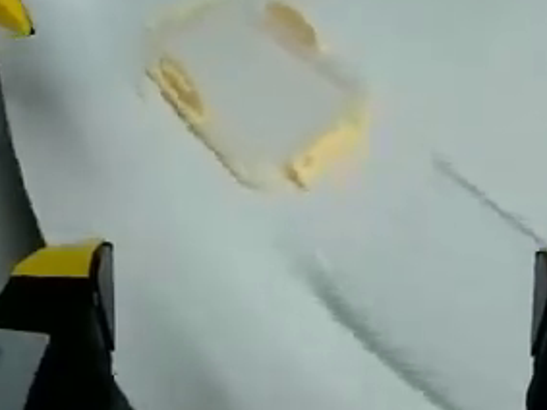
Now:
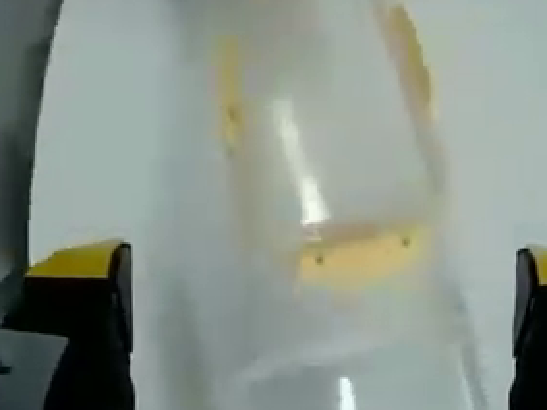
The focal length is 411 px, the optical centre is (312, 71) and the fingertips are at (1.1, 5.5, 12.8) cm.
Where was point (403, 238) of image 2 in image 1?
[353, 120]
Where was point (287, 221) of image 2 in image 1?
[263, 154]
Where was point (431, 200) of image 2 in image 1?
[353, 98]
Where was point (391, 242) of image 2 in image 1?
[347, 126]
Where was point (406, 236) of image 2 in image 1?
[354, 117]
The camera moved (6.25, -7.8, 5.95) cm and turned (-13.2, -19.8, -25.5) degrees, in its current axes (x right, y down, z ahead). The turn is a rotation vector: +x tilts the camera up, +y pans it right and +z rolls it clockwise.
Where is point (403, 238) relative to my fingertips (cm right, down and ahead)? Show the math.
In image 1: (353, 120)
Lens distortion: too large to triangulate
Depth by eye ≈ 18.8 cm
Right of the camera ≈ 4.5 cm
Down from the camera ≈ 8.3 cm
From the fingertips = (right, down, depth) - fingertips = (4.5, 8.3, 18.8) - (1.1, 5.5, 12.8) = (3.4, 2.8, 6.0) cm
If I closed now, would that point be between the fingertips? no
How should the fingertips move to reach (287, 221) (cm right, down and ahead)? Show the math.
In image 1: (263, 154)
Lens distortion: small
Without the rotation = (263, 154) rotated by (13.2, 19.8, 25.5) degrees = (392, 63)
Shift in y = 63 - 221 = -158 px
Pixels from centre = 63 - 71 = -8 px
Depth = (focal length * move down - pixels from centre * move ahead) / shift = (411 * (-7.8) - (-8) * 5.95) / (-158) = (-3205.8 - (-47.6)) / (-158) = -3158.2 / (-158) = 20.0 cm
Right of the camera ≈ -1.3 cm
Down from the camera ≈ 7.7 cm
From the fingertips = (right, down, depth) - fingertips = (-1.3, 7.7, 20.0) - (1.1, 5.5, 12.8) = (-2.4, 2.2, 7.2) cm
If I closed now, would that point be between the fingertips? no
